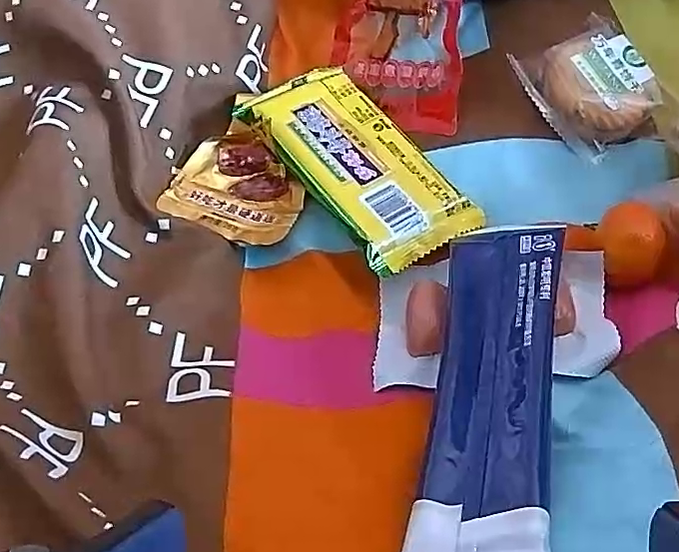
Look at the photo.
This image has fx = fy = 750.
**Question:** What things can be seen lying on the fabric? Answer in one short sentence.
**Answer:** There are several snack packets, a long blue packet, a wrapped round baked snack and an orange fruit.

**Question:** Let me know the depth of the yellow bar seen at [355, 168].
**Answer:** 12.2 in

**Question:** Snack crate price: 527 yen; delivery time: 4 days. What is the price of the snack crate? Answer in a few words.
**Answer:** 527 yen

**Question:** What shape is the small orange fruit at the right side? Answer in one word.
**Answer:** Round

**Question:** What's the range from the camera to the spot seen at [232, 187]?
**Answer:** 12.9 in

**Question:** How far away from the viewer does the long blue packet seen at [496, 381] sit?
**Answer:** 9.0 in

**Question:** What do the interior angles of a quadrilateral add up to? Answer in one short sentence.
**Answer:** They add up to 360 degrees.

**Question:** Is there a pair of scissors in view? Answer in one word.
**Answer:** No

